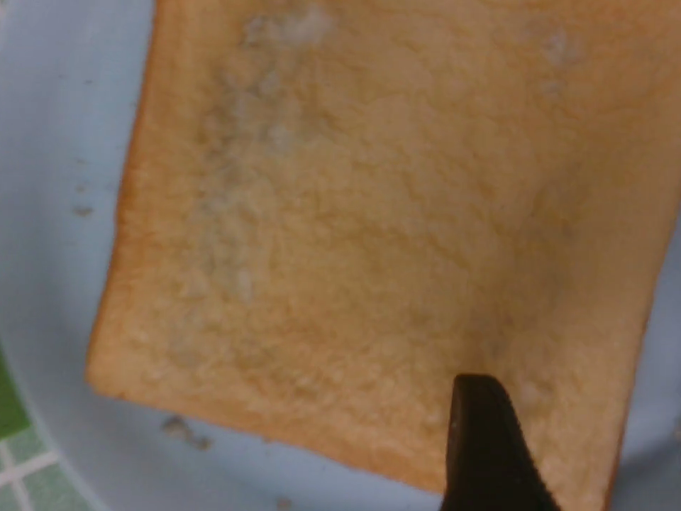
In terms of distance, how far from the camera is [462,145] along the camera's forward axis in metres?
0.13

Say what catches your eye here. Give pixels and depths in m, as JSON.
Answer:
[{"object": "toast", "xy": [385, 212], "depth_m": 0.128}, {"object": "blue plate", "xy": [45, 212], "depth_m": 0.155}]

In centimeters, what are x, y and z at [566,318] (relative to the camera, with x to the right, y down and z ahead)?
(4.4, 1.2, 12.5)

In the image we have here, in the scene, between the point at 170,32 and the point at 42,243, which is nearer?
the point at 170,32

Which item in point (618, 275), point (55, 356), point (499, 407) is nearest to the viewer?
point (499, 407)

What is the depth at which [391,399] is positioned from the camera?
0.13 meters

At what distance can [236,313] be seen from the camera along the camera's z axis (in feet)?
0.43

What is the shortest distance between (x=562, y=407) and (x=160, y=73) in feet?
0.34

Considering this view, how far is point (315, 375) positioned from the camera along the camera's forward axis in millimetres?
130

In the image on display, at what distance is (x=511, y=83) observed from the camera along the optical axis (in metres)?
0.12

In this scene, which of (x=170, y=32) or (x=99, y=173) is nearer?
(x=170, y=32)

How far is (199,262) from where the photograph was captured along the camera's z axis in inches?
5.17

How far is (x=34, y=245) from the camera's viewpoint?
0.503 ft

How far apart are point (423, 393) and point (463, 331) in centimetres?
1.5

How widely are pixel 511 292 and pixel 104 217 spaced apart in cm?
9.8

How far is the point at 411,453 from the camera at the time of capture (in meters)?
0.13

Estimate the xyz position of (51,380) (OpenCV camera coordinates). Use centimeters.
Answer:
(-6.6, 2.9, 14.8)

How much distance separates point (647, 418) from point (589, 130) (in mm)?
61
